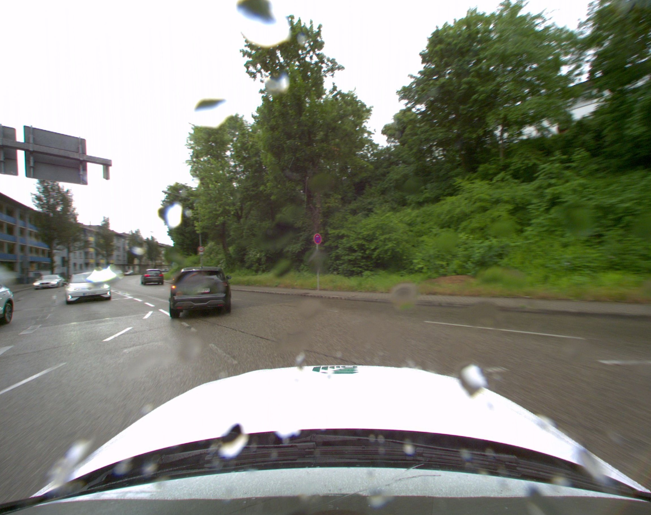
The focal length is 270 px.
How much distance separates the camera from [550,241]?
13.0 meters

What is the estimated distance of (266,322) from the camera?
7353 mm

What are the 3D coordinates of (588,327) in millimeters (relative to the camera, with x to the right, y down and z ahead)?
(5701, 1502, 5810)

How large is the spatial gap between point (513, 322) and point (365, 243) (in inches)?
420

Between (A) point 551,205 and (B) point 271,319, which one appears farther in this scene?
(A) point 551,205

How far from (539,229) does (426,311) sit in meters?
9.14

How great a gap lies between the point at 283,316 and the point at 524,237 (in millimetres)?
12293

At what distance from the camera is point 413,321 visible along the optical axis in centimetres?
704

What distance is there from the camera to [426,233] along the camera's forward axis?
18.9 meters

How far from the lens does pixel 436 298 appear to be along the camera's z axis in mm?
10573

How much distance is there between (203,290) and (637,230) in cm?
1638

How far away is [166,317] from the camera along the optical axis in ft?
28.7

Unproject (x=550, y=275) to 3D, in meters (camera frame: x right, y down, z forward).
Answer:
(9.40, 0.74, 11.29)

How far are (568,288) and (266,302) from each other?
437 inches

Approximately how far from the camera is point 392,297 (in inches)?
456

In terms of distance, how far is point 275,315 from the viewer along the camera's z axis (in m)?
8.48

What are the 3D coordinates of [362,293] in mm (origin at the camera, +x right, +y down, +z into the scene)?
(1764, 1732, 13215)

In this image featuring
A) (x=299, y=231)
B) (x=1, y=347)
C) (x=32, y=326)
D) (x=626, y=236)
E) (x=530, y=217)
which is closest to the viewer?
(x=1, y=347)

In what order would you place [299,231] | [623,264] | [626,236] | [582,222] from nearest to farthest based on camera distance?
[623,264], [626,236], [582,222], [299,231]

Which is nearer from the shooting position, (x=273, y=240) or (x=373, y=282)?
(x=373, y=282)

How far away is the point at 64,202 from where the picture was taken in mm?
40416

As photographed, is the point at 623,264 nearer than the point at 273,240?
Yes

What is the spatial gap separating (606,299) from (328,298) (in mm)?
9759
